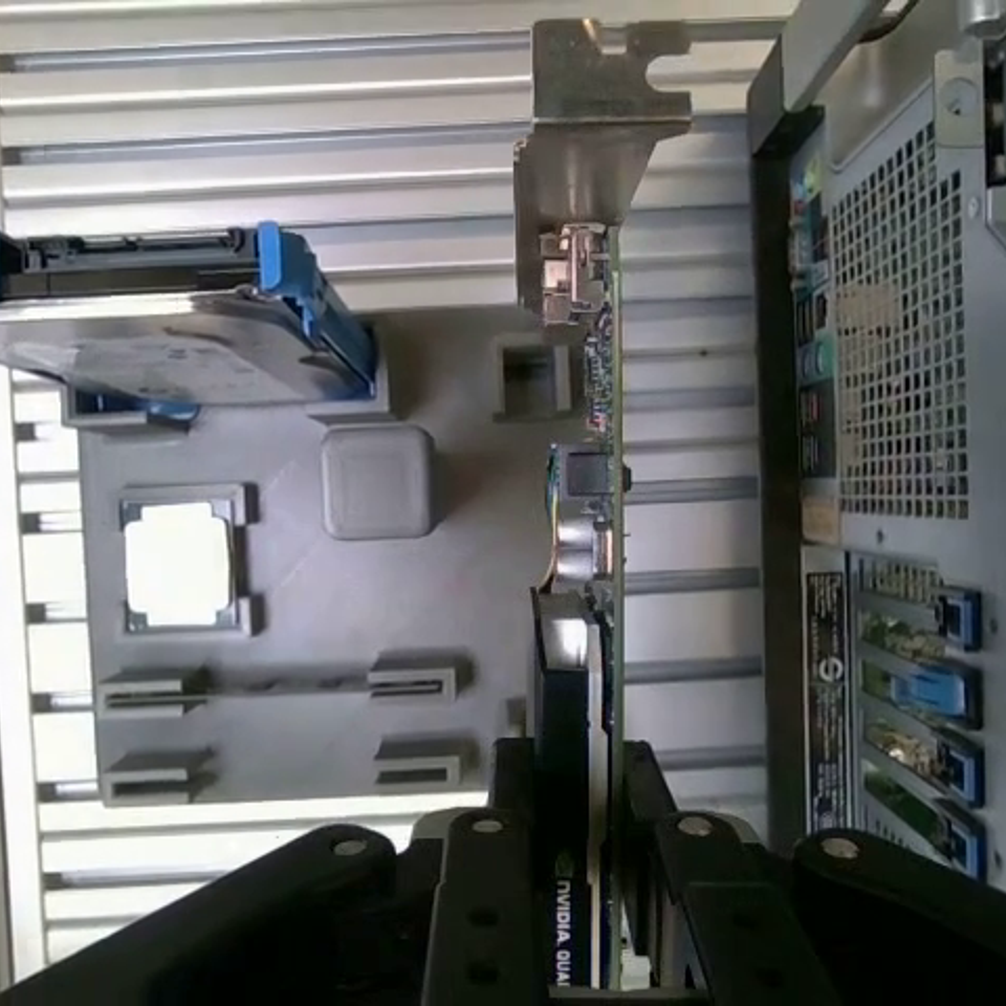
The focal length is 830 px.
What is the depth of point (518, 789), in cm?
13.5
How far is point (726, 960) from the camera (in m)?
0.081
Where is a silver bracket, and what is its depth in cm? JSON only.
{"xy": [600, 120], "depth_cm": 12.7}
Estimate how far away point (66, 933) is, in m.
0.363
